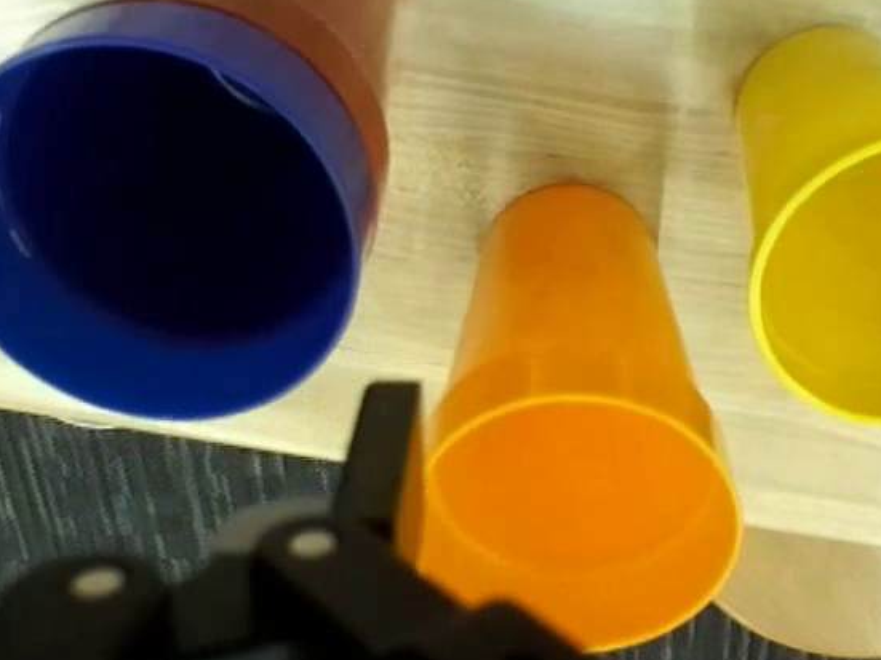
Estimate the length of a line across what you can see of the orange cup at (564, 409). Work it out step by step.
Physical span ~ 7.9 cm
Endpoints: (450, 373), (724, 461)
Span in pixels = sqrt((724 - 450)**2 + (461 - 373)**2) = 288 px
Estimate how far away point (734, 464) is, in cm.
48.5
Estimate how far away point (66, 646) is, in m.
0.097
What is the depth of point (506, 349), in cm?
32.1
